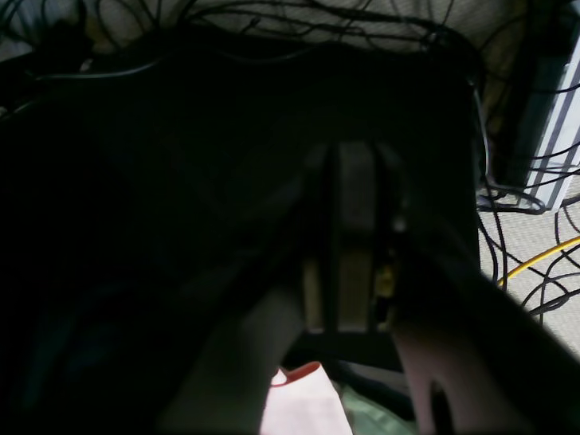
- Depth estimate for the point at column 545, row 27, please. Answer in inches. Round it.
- 19 inches.
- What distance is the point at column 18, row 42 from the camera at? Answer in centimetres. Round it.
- 69 centimetres.
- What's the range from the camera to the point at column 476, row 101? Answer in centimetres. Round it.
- 54 centimetres.
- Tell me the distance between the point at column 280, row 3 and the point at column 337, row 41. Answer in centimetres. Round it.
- 10 centimetres.
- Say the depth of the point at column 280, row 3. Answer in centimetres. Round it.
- 60 centimetres.
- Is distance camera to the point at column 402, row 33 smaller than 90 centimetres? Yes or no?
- Yes.
